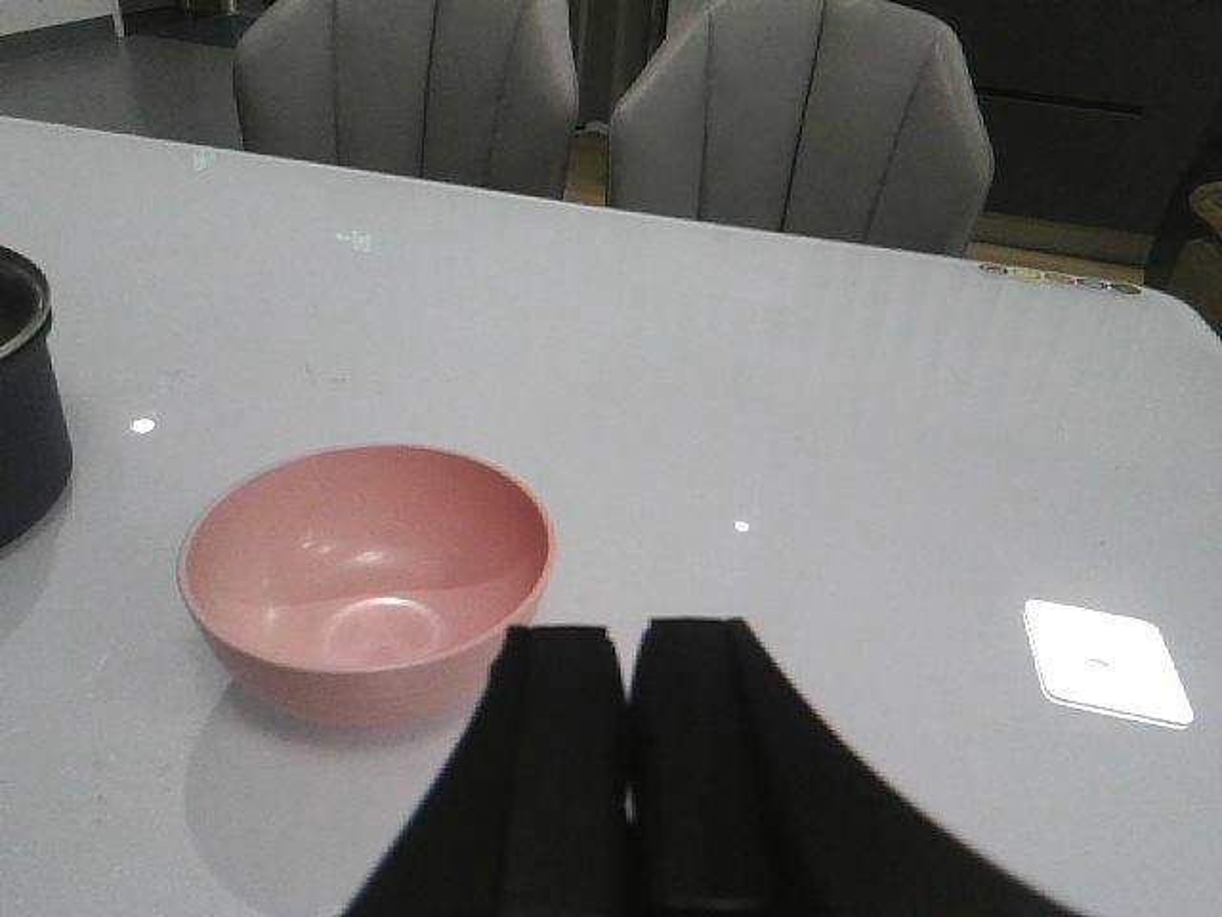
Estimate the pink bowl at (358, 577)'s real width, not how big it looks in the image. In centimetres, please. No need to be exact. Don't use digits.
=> thirteen centimetres
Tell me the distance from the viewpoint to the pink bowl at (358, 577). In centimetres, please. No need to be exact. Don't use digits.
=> forty centimetres
